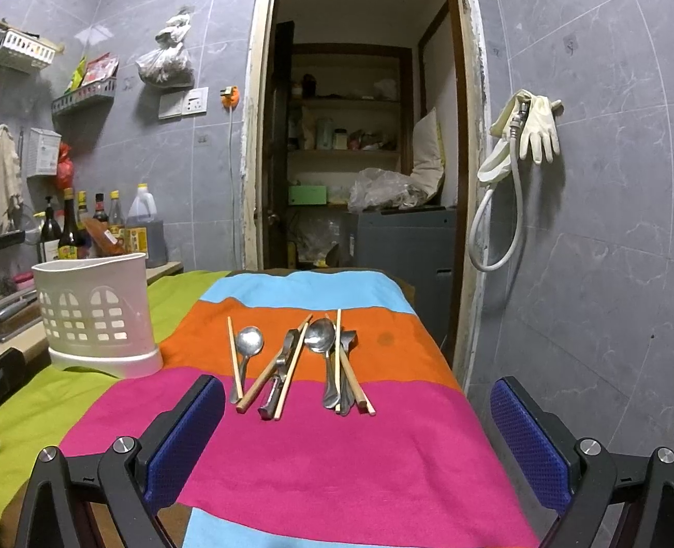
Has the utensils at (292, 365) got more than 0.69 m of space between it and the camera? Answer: no
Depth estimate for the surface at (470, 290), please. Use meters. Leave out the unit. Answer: 1.011
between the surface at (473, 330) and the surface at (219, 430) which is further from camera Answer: surface at (473, 330)
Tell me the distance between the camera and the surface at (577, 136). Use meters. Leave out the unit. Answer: 0.564
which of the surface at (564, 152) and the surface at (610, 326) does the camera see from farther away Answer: surface at (564, 152)
